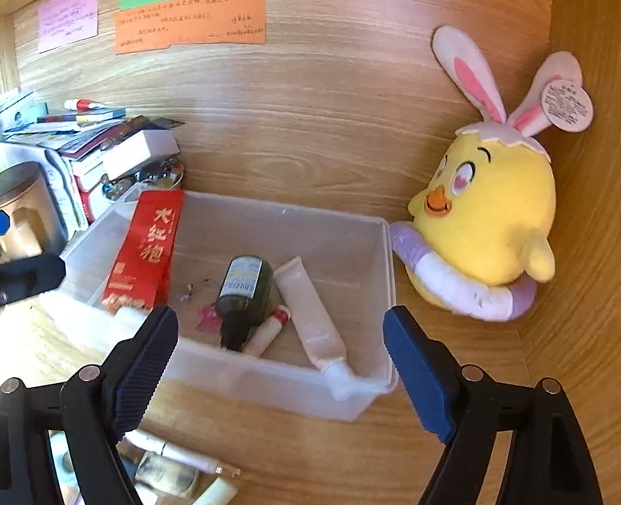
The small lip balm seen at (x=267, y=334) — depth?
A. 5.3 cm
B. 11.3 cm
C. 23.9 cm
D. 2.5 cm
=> C
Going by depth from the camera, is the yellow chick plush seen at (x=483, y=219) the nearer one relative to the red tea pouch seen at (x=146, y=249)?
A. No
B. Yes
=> B
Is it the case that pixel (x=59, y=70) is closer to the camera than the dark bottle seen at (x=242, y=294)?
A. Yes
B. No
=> B
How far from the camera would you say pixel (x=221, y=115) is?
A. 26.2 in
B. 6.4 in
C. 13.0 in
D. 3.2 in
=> C
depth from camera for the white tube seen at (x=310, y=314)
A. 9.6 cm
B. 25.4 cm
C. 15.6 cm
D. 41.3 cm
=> B
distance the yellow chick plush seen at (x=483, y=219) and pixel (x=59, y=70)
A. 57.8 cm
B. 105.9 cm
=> A
